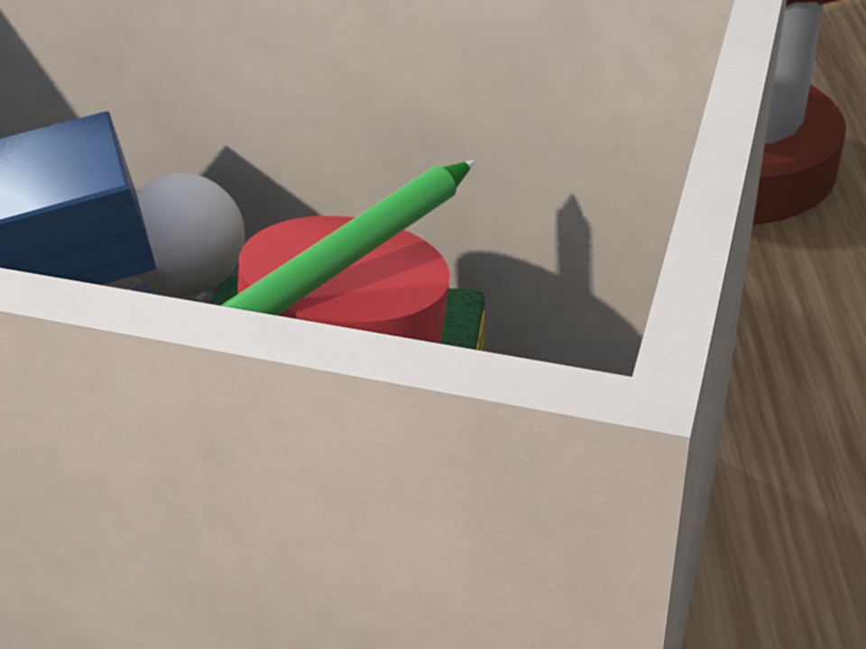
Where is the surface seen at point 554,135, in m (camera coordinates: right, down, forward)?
(0.039, -0.061, 0.390)

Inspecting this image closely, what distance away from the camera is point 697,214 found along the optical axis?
237mm

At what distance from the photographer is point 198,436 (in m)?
0.234

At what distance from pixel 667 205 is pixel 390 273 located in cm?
10.4

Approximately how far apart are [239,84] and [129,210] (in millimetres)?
77

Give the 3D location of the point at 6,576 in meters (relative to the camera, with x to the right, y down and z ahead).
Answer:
(-0.105, 0.062, 0.296)

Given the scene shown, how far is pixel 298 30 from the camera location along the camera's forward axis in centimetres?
39.3

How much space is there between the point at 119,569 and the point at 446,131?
0.623 ft

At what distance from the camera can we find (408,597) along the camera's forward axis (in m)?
0.248

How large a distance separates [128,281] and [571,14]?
23.2cm

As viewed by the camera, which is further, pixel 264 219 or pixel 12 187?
pixel 264 219

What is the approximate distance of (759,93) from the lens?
0.884ft

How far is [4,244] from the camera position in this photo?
355 millimetres

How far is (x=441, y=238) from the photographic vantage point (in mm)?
433

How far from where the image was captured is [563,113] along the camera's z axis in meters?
0.383

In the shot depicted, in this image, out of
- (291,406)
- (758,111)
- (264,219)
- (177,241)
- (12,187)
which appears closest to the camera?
(291,406)

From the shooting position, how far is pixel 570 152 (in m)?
0.392

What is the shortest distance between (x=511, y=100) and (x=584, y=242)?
59 mm

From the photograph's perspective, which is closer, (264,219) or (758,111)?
(758,111)

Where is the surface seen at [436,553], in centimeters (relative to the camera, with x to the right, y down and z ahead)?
(0.1, 4.5, 23.5)

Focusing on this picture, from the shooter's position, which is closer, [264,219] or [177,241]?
[177,241]

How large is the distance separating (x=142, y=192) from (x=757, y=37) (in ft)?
0.706

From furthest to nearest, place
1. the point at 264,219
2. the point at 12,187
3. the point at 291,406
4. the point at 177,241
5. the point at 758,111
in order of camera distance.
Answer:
the point at 264,219 → the point at 177,241 → the point at 12,187 → the point at 758,111 → the point at 291,406
